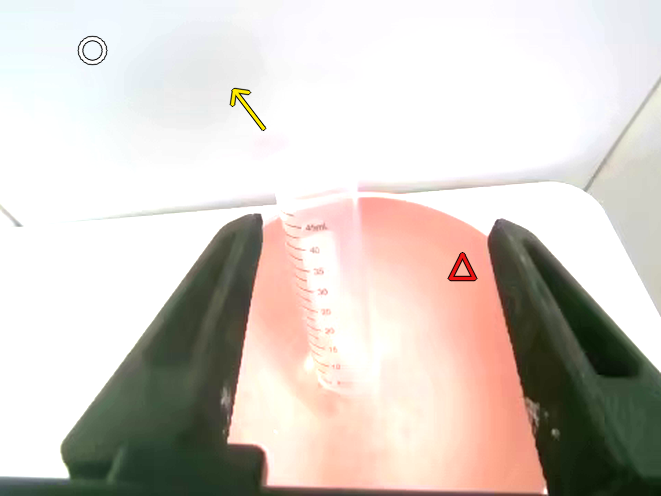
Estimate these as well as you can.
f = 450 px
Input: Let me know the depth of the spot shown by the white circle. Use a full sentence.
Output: Looking through the camera, the spot shown by the white circle is about 20.0cm away.
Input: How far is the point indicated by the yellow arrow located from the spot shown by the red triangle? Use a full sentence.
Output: Going straight from the point indicated by the yellow arrow to the spot shown by the red triangle covers 14.1cm.
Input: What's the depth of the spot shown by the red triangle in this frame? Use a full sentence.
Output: The camera sees the spot shown by the red triangle at a depth of 20.1cm.
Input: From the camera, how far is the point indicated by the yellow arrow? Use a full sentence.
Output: The camera sees the point indicated by the yellow arrow at a depth of 22.6cm.
